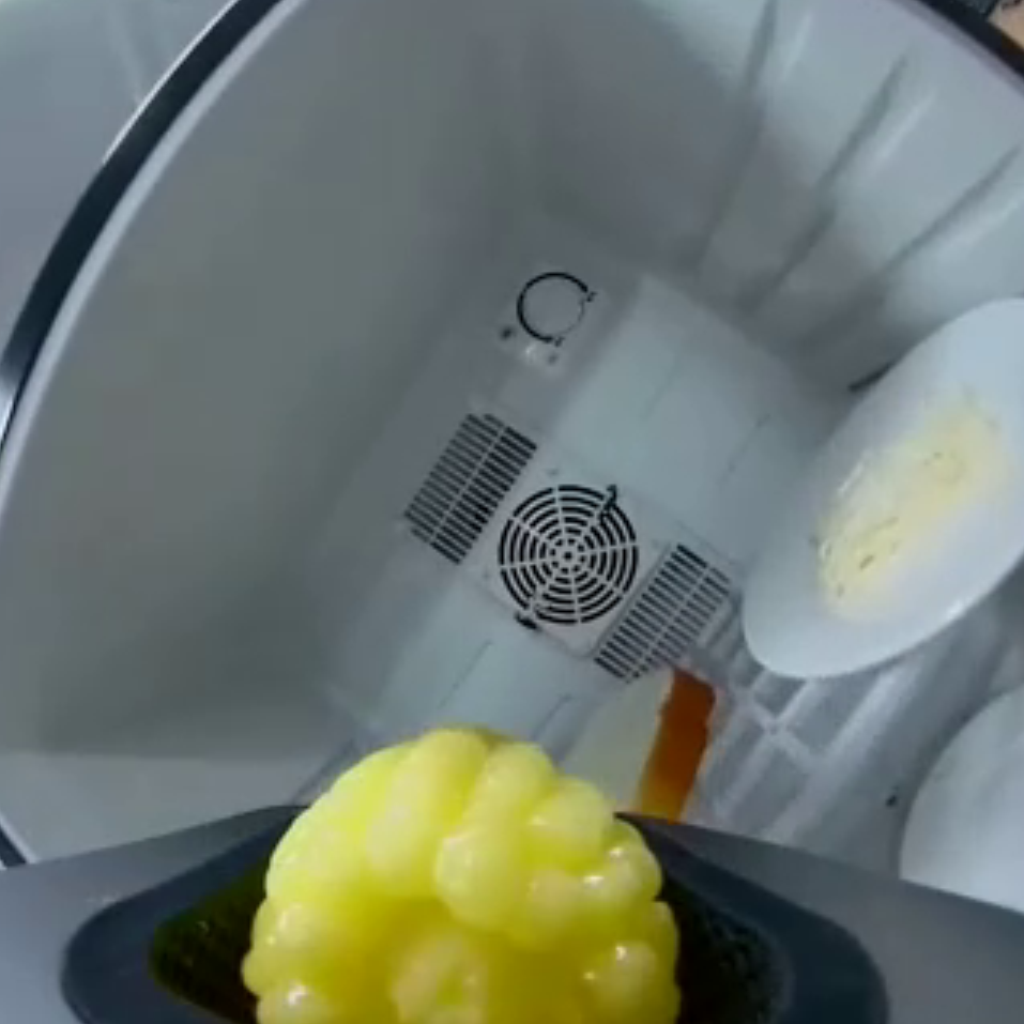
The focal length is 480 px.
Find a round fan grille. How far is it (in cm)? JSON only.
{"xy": [566, 544], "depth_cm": 26.5}
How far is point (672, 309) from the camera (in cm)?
24.1
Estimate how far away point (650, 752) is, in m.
0.167
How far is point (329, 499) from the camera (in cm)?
26.4
